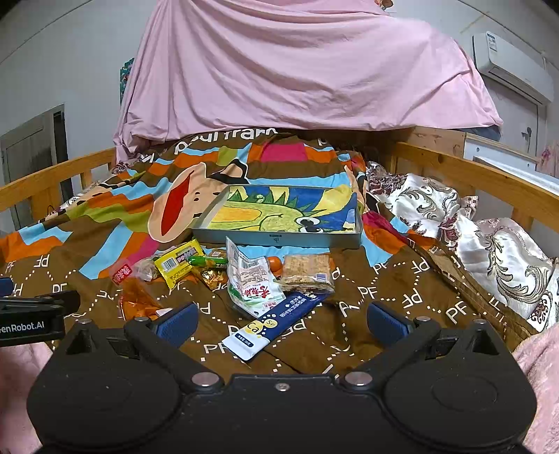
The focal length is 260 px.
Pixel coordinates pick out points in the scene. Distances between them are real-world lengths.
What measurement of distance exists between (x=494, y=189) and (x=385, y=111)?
0.52m

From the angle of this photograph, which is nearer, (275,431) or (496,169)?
(275,431)

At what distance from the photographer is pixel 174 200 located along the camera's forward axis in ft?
2.15

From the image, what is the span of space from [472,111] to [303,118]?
61.8 centimetres

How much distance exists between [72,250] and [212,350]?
1.092ft

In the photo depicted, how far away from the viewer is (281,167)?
2.570ft

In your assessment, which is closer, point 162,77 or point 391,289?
point 391,289

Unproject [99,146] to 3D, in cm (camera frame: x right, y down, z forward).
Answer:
(-106.1, -54.0, 116.0)

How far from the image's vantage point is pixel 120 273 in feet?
1.20

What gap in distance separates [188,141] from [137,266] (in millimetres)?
637

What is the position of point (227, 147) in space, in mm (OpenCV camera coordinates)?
(-188, -312, 824)

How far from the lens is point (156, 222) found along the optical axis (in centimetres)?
58.7

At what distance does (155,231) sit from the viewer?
0.56 m

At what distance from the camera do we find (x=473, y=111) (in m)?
0.64

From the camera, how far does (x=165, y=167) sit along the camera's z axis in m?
0.75

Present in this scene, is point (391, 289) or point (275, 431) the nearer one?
point (275, 431)

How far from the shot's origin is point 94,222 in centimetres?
47.6

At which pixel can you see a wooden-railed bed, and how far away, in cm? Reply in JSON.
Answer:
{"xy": [465, 171], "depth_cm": 49.2}
